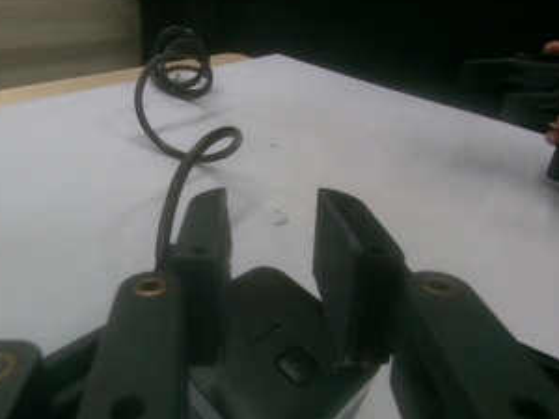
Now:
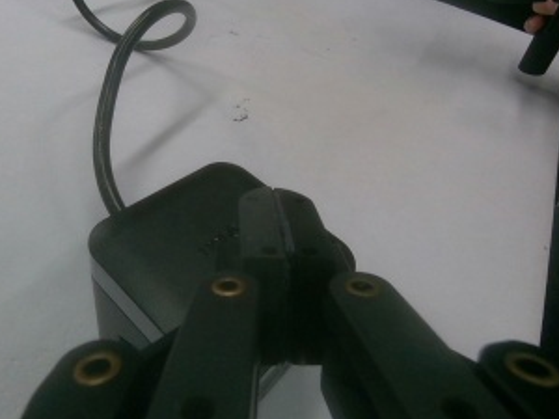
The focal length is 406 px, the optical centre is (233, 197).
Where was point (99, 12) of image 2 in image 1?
[159, 130]
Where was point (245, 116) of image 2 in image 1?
[284, 221]
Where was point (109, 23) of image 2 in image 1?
[167, 140]
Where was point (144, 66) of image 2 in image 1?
[196, 176]
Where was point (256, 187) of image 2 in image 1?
[295, 291]
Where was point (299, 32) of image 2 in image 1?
[332, 143]
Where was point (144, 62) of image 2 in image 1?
[196, 173]
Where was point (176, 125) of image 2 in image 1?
hidden
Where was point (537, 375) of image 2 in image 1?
on the gripper
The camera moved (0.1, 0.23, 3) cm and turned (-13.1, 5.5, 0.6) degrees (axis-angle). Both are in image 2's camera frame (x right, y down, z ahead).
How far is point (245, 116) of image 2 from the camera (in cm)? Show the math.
Same point in image 1: (284, 221)
Lens distortion: small
Corrected for the turn = (284, 221) rotated by (13.1, -5.5, -0.6) degrees = (245, 127)
Parallax in y = 127 - 116 = 11 px
Pixels from centre = 127 - 197 = -70 px
Depth = (focal length * move down - pixels from centre * move ahead) / parallax = (406 * 0.23 - (-70) * 3) / 11 = (93.38 - (-210)) / 11 = 303.38 / 11 = 27.6 cm
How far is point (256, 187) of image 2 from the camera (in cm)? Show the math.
Same point in image 1: (295, 291)
Lens distortion: small
Corrected for the turn = (295, 291) rotated by (13.1, -5.5, -0.6) degrees = (255, 196)
Parallax in y = 196 - 187 = 9 px, too small to triangulate
Depth ~ 12.8 cm
